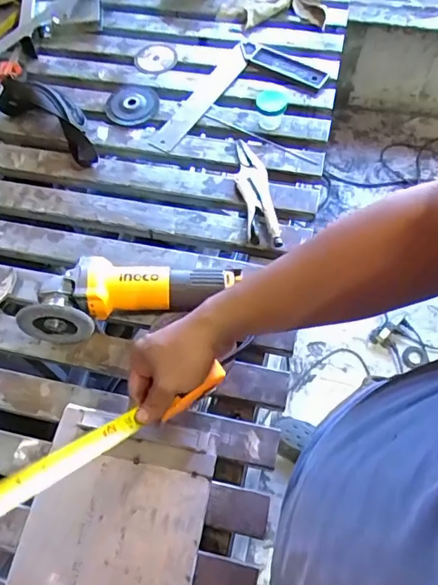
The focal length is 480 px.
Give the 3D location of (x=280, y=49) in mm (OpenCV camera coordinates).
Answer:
(115, -456, 904)

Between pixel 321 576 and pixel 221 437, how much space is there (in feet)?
0.948

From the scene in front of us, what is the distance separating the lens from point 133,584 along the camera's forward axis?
1.696 ft

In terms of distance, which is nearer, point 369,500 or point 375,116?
point 369,500

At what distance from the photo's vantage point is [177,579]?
52.1 cm

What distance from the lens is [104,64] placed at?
0.900 meters

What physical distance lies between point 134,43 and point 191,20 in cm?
12.9

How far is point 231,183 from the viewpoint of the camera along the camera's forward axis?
2.521 feet

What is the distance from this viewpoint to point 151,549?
53.2 cm

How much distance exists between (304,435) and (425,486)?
45.41 inches

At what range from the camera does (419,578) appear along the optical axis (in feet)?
0.855

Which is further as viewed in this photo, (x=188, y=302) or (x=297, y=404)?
(x=297, y=404)

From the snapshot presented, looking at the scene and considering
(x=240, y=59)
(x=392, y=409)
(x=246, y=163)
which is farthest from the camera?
(x=240, y=59)

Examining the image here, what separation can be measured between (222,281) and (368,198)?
4.453 feet

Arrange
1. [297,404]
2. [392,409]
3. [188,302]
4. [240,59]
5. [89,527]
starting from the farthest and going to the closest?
1. [297,404]
2. [240,59]
3. [188,302]
4. [89,527]
5. [392,409]

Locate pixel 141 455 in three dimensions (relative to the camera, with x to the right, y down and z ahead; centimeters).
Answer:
(-9.4, 19.8, 57.5)

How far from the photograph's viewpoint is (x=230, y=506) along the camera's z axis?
0.551 m

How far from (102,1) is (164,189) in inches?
20.02

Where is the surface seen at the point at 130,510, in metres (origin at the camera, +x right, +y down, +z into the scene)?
(-0.103, 0.253, 0.550)

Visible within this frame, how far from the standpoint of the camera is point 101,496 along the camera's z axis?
0.555 meters

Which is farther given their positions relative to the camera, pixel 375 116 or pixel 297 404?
pixel 375 116

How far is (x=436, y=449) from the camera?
11.67 inches

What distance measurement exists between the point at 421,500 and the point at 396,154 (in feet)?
6.002
